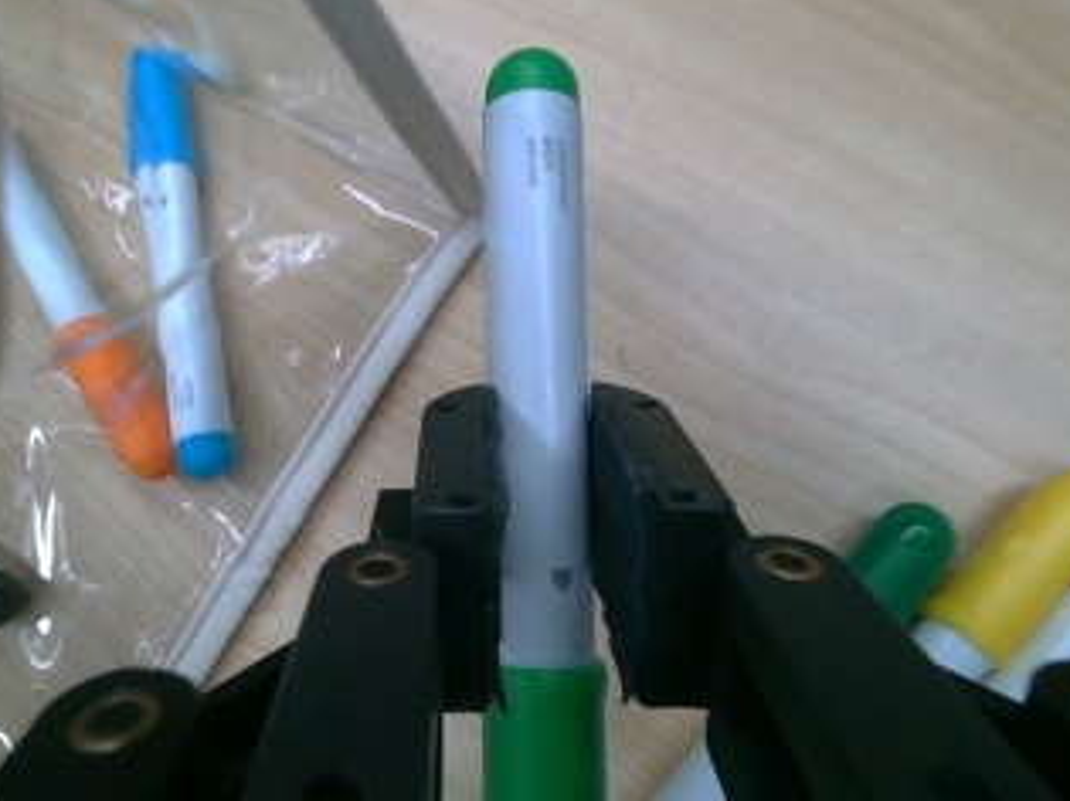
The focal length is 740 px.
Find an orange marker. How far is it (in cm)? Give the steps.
Pixel: (100, 361)
Edges: (52, 325), (99, 298)
Apparent size = √((99 − 52)² + (325 − 298)²) = 54 px
Physical size ≈ 1.4 cm
Depth = focal length × physical size / apparent size = 740 × 1.4 / 54 = 19.2 cm
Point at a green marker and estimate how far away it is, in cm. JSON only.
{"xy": [545, 731], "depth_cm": 9.3}
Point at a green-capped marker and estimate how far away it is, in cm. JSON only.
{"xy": [901, 554], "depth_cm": 15.8}
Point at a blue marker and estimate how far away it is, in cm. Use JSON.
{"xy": [161, 130], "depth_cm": 20.7}
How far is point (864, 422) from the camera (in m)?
0.18
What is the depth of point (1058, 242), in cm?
17.9
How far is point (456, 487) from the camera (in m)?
0.08
